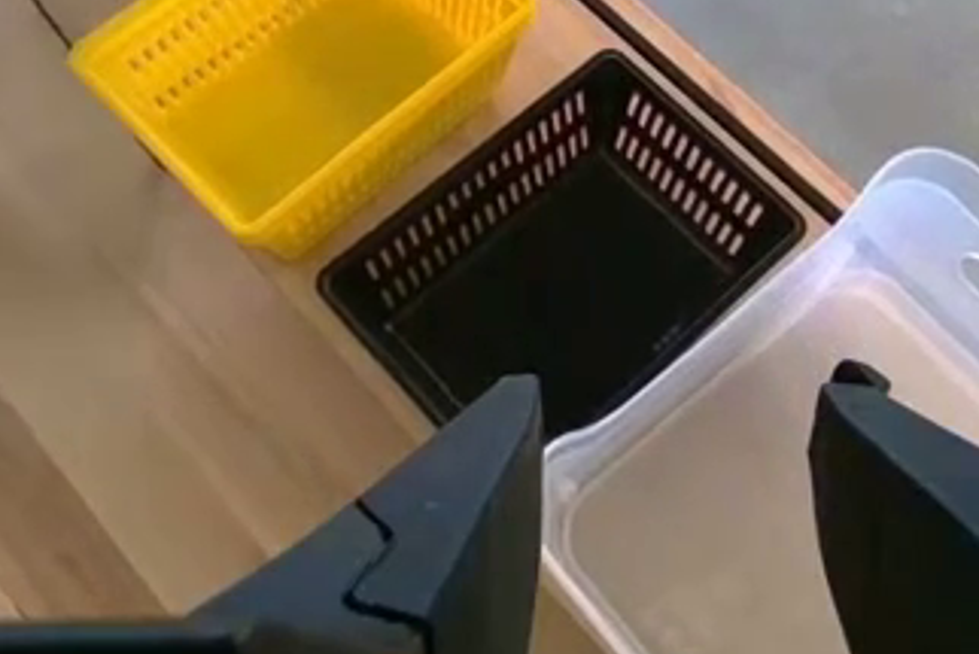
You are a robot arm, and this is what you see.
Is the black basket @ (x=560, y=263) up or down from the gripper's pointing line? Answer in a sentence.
In the gripper's frame, the vertical direction toward the black basket @ (x=560, y=263) is down.

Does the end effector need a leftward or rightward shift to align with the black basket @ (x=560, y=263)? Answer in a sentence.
Relative to the gripper, the black basket @ (x=560, y=263) is on the left.

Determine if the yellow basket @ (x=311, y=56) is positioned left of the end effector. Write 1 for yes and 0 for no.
1

